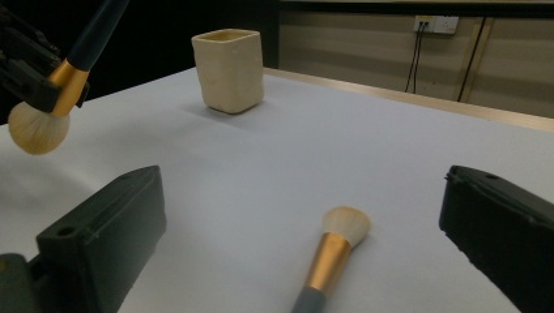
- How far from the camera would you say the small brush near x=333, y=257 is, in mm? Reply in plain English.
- From where the picture was taken, the small brush near x=333, y=257 is about 195 mm away.
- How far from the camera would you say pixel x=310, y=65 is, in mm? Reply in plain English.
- Measured from the camera, pixel x=310, y=65 is 1722 mm away.
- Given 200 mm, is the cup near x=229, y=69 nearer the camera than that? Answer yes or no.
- No.
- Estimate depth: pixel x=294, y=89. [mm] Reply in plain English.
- From the viewpoint of this photo, pixel x=294, y=89 is 518 mm away.
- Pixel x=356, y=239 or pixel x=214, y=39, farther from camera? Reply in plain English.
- Depth comparison of pixel x=356, y=239 and pixel x=214, y=39: the farther is pixel x=214, y=39.
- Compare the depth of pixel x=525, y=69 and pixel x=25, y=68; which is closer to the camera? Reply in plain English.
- Weighing pixel x=525, y=69 against pixel x=25, y=68 for camera distance, the nearer is pixel x=25, y=68.
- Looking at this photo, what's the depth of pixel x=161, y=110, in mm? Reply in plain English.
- The distance from the camera to pixel x=161, y=110 comes out to 470 mm.
